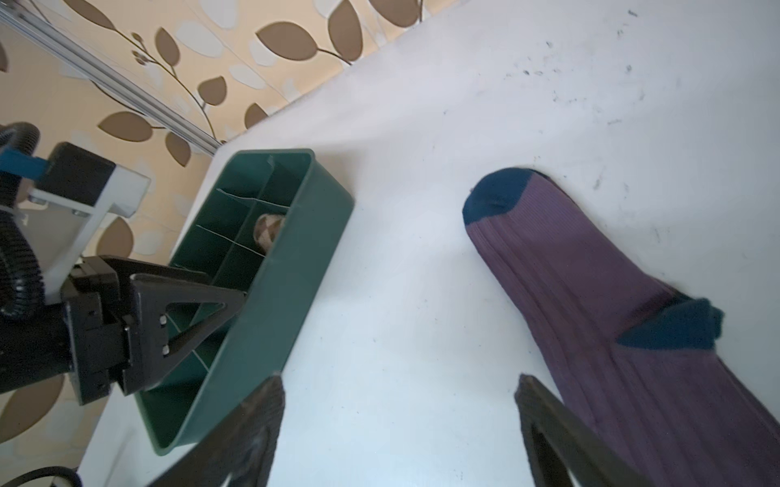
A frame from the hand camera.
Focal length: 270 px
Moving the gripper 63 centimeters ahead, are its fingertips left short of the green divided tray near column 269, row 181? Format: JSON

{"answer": false}

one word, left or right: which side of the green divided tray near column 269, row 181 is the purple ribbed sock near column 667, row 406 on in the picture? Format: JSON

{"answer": "right"}

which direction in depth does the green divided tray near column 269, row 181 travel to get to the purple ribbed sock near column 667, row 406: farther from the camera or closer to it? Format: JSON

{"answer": "closer"}

